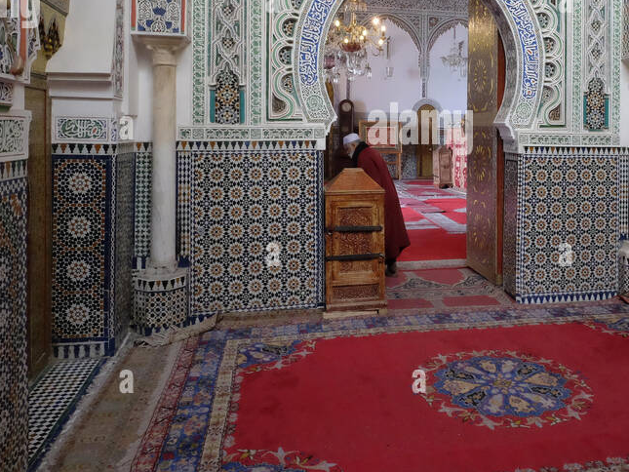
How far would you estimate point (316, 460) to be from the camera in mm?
2250

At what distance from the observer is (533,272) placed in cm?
403

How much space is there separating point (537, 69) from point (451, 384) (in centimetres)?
229

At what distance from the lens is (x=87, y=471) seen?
2.31 meters

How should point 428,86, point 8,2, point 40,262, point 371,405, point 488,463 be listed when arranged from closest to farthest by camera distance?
point 8,2
point 488,463
point 371,405
point 40,262
point 428,86

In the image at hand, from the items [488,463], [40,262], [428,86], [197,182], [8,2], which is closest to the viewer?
[8,2]

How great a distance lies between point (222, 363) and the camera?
3252 millimetres

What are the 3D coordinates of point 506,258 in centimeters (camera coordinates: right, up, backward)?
(140, -17, -430)

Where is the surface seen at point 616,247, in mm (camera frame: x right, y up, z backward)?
(2145, -89, -4085)

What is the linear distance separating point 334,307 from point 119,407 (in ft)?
4.94

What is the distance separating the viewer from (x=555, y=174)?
397cm

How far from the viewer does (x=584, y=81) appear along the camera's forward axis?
3.93m

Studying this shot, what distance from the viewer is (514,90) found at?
12.9 ft

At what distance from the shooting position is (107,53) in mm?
3257

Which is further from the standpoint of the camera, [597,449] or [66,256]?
[66,256]

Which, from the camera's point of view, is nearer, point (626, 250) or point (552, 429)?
point (552, 429)

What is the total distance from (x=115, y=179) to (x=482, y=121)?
9.23 ft

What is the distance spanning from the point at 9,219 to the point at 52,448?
964mm

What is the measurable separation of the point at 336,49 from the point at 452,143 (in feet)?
10.3

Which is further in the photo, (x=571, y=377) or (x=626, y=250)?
(x=626, y=250)

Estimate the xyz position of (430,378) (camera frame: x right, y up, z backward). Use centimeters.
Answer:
(56, -67, -291)

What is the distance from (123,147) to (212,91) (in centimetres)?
62

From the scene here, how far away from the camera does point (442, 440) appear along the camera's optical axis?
233 centimetres
